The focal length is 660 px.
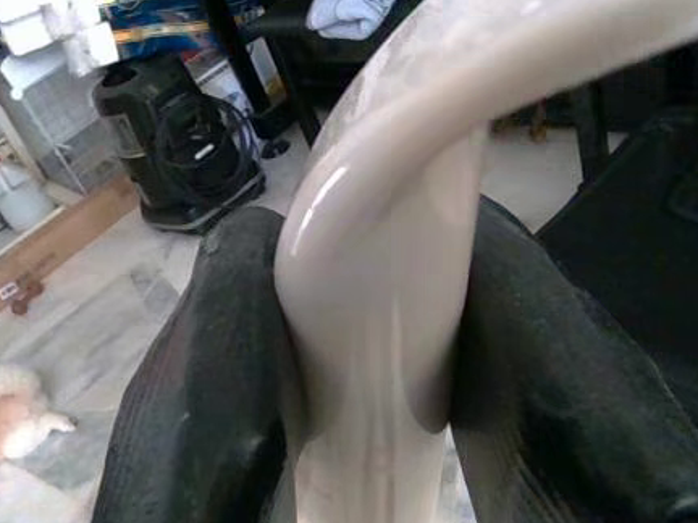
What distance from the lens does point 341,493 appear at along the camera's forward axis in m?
0.10

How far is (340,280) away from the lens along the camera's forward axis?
6.5 centimetres

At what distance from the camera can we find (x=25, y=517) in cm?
103.8

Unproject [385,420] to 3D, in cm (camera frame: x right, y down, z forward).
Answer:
(0.4, 1.9, 8.0)

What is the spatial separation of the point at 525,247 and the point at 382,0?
101.0 centimetres

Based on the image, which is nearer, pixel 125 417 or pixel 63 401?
pixel 125 417

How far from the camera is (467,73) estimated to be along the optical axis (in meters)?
0.08

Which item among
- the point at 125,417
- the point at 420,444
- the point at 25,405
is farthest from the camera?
the point at 25,405

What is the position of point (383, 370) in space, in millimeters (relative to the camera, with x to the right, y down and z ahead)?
(4, 12, 73)

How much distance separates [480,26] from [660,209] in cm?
89.5

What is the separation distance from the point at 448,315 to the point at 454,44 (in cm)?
3.4

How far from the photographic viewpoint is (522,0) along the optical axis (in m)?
0.07

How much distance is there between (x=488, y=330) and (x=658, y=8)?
36 mm

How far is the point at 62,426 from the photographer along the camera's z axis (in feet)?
3.83

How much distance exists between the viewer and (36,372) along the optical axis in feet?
4.32

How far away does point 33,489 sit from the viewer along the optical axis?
1075mm

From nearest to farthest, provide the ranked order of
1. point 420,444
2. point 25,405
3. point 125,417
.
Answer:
point 125,417 → point 420,444 → point 25,405

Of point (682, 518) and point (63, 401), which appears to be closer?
point (682, 518)

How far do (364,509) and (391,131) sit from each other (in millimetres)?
58

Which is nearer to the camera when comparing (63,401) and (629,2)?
(629,2)

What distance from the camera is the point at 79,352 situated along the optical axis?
131.5 cm

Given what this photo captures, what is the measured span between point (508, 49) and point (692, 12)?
0.02 metres

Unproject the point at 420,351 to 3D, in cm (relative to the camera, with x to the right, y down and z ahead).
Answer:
(0.8, 1.0, 7.2)
